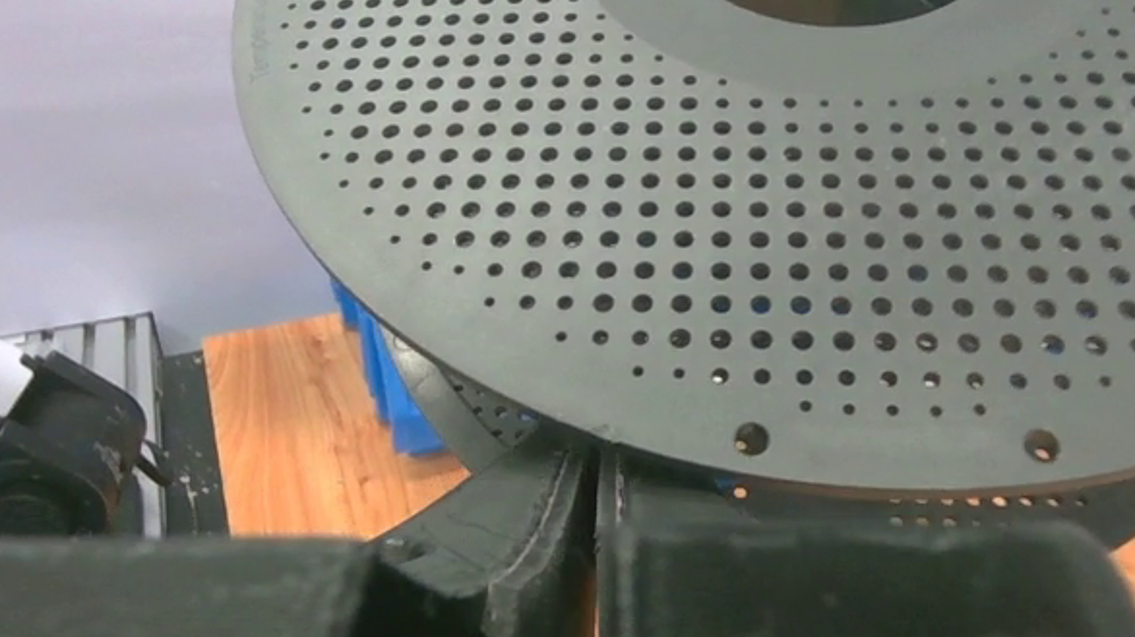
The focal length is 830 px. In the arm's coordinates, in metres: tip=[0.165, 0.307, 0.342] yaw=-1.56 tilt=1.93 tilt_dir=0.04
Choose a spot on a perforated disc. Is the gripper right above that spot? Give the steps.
Perforated disc: pixel (797, 182)
Going straight down, the gripper lands at: (605, 393)
Offset right in the image ≈ 0.025 m
Offset up in the image ≈ -0.014 m (measured parallel to the ground, though from here the point appears above the landing spot)
Image right, in the arm's axes = (cos(yaw), sin(yaw)) = (cos(-1.56), sin(-1.56)) = (0.011, -1.000)
Image up, in the arm's axes = (-sin(yaw), cos(yaw)) = (1.000, 0.011)
Move = offset right × image right + offset up × image up = 0.025 × (0.011, -1.000) + (-0.014) × (1.000, 0.011) = (-0.014, -0.025) m
New position = tip + move = (0.165, 0.307) + (-0.014, -0.025) = (0.151, 0.282) m
Distance to move = √((-0.014)² + (-0.025)²) = 0.029 m
Lined up (within 0.02 m)? 0.029 ≥ 0.02, so no
